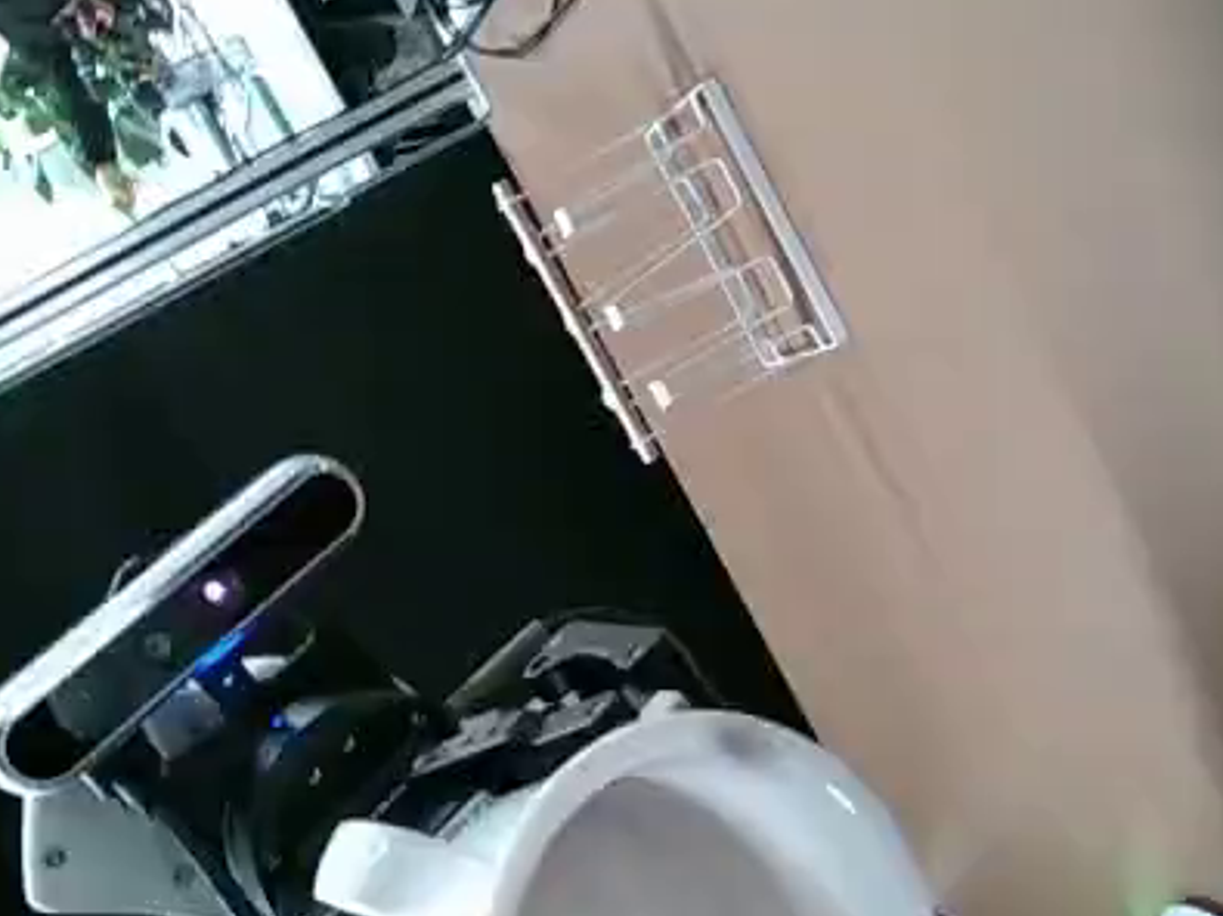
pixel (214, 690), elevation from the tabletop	50.4 centimeters
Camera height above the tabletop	48.0 centimeters
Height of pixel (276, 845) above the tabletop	50.9 centimeters
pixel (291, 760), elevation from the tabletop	49.7 centimeters
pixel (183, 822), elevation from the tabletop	52.6 centimeters
